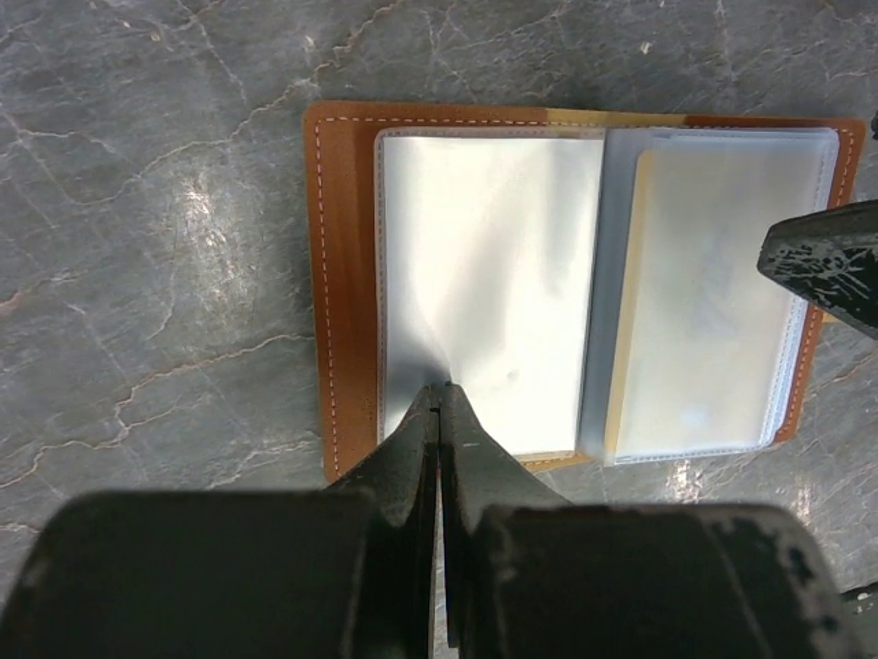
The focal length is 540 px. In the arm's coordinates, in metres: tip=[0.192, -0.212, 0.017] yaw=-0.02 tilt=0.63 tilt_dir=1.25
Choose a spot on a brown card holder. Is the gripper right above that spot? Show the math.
Brown card holder: at (339, 129)
Where the gripper would land: (434, 391)
Offset right in the image ≈ -0.023 m
Offset up in the image ≈ 0.071 m
Image right, in the arm's axes = (cos(yaw), sin(yaw)) = (cos(-0.02), sin(-0.02)) = (1.000, -0.020)
Image up, in the arm's axes = (-sin(yaw), cos(yaw)) = (0.020, 1.000)
Move = offset right × image right + offset up × image up = -0.023 × (1.000, -0.020) + 0.071 × (0.020, 1.000) = (-0.022, 0.071) m
Target = tip + move = (0.192, -0.212) + (-0.022, 0.071) = (0.170, -0.141) m
Length of the move = √((-0.022)² + 0.071²) = 0.074 m
Lined up (within 0.02 m)? 0.074 ≥ 0.02, so no
